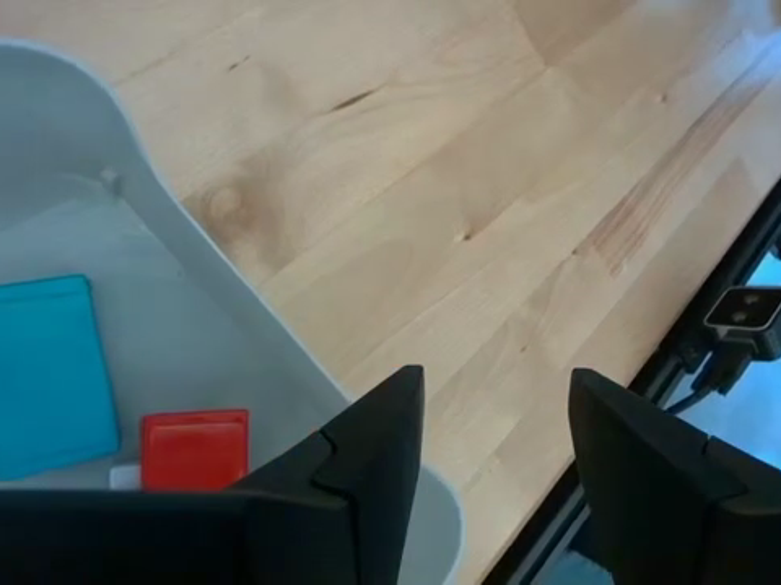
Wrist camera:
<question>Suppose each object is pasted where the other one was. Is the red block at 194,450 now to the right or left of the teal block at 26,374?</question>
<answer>Left.</answer>
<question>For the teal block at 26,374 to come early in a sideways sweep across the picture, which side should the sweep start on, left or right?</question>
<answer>Left.</answer>
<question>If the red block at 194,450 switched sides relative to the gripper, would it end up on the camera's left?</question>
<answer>No.</answer>
